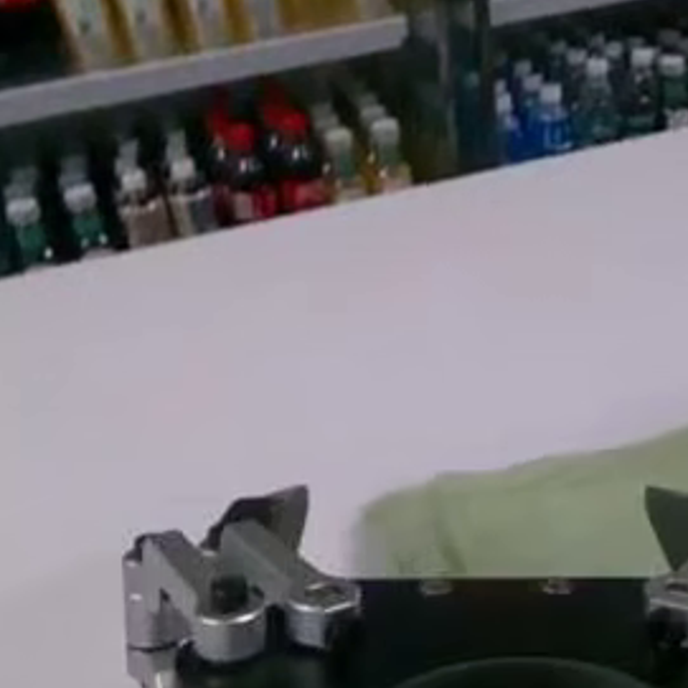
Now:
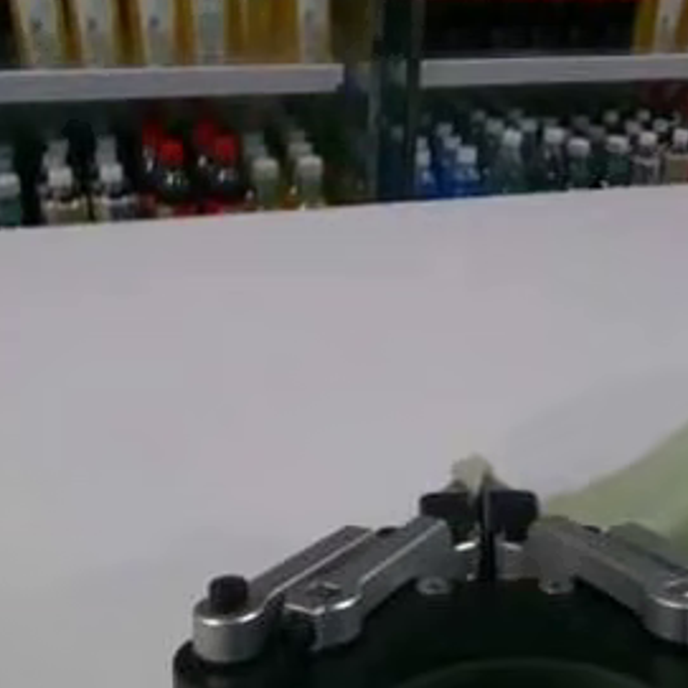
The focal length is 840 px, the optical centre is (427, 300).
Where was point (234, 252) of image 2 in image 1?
[308, 263]
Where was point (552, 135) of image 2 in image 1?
[640, 57]
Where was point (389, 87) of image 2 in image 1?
[458, 32]
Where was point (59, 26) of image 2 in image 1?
[108, 24]
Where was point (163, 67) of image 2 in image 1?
[220, 49]
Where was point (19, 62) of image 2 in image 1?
[74, 68]
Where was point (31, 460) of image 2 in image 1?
[92, 575]
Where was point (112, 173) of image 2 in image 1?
[185, 169]
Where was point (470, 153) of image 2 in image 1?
[554, 90]
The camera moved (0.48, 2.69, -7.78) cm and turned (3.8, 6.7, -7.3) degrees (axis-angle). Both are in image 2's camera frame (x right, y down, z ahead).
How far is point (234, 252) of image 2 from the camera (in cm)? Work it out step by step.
Match in image 1: (308, 263)
Lens distortion: small
Without the rotation = (308, 263) rotated by (-3.8, -6.7, 7.3) degrees = (208, 297)
Disparity in y = 297 - 252 = 45 px
Pixels from centre = 297 - 300 = -3 px
Depth = (focal length × move down - pixels from centre × move ahead) / disparity = (840 × 2.69 - (-3) × (-7.78)) / 45 = (2259.6 - 23.34) / 45 = 2236.26 / 45 = 49.7 cm
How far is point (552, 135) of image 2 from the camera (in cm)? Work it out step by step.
Match in image 1: (640, 57)
Lens distortion: small
Without the rotation = (640, 57) rotated by (-3.8, -6.7, 7.3) degrees = (560, 143)
Disparity in x = 560 - 552 = 8 px, too small to triangulate
Estimated depth ≈ 146.9 cm
